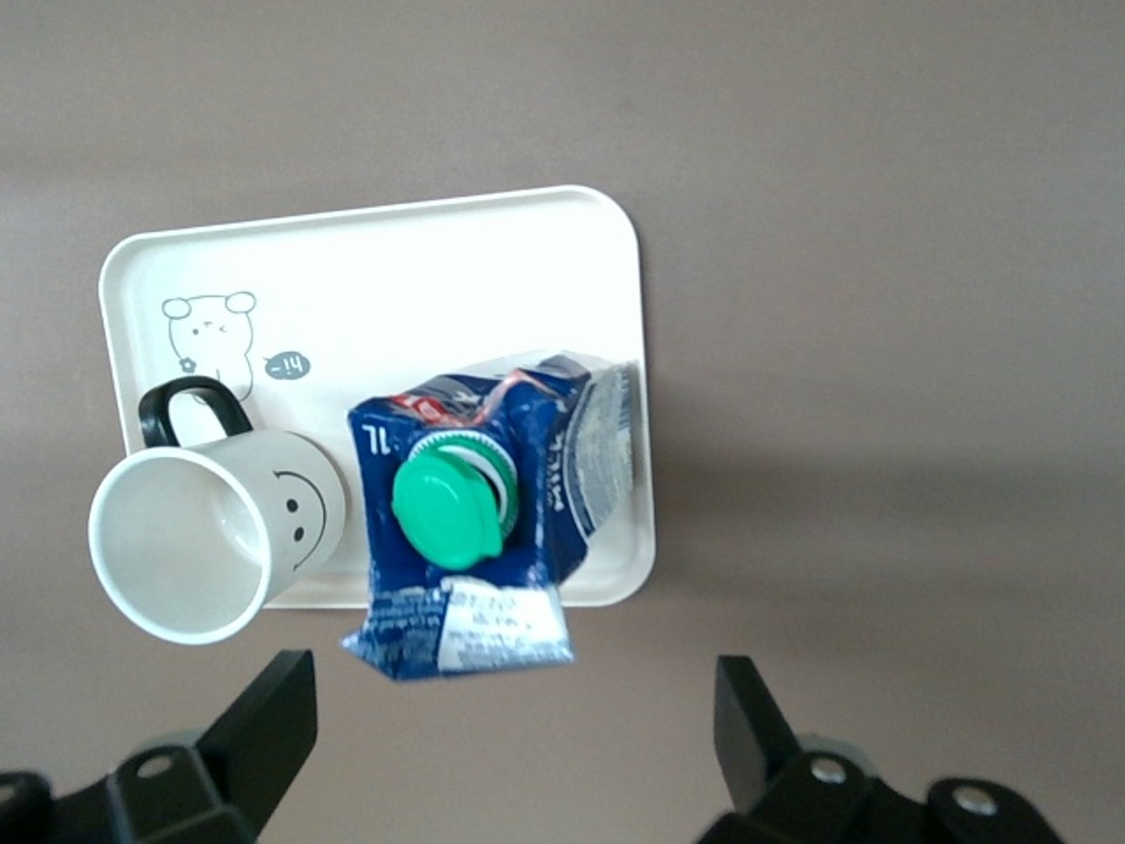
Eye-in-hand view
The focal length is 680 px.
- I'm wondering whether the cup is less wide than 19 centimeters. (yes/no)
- Yes.
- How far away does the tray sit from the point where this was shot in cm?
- 38.2 centimeters.
